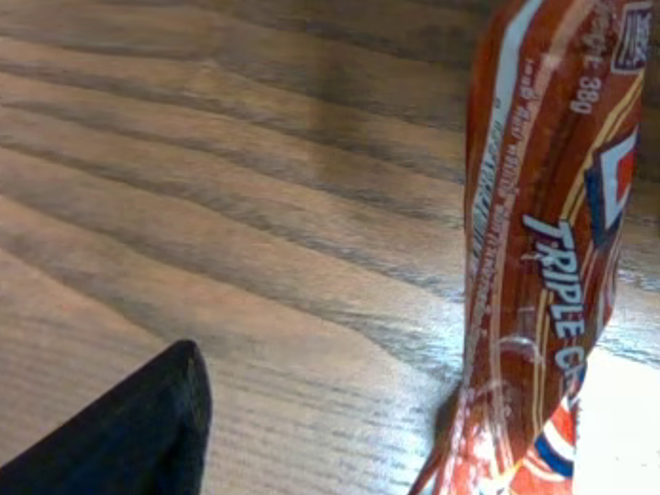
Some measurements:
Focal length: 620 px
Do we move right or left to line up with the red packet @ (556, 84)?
right
